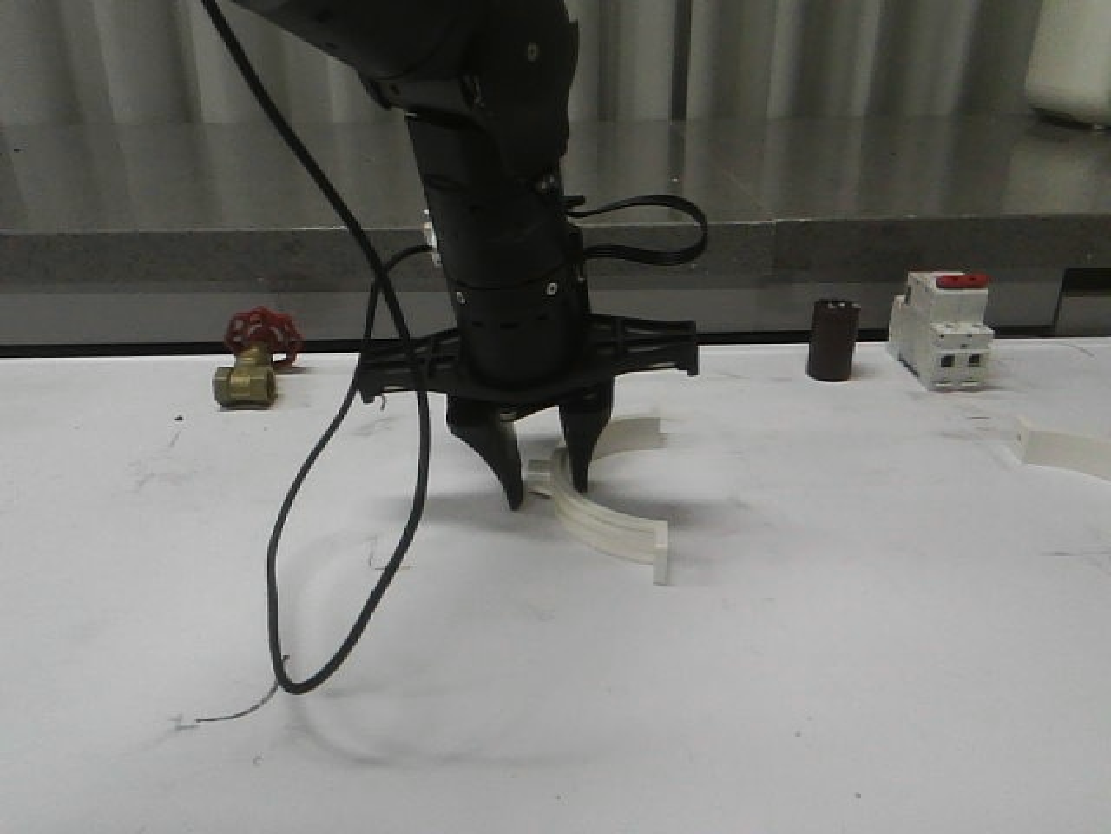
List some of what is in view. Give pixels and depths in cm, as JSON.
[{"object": "white container on counter", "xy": [1068, 75], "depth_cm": 101.5}, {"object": "brass valve red handwheel", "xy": [266, 339], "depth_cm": 59.9}, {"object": "dark brown cylindrical capacitor", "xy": [835, 322], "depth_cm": 57.4}]
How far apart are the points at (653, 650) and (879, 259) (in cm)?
40.2
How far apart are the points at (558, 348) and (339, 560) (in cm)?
14.8
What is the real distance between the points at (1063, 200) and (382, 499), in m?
0.974
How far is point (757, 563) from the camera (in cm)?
40.2
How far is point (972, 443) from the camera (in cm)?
50.8
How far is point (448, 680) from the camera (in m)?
0.334
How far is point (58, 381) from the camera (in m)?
0.616
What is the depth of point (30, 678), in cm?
33.9
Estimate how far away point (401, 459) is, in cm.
50.4
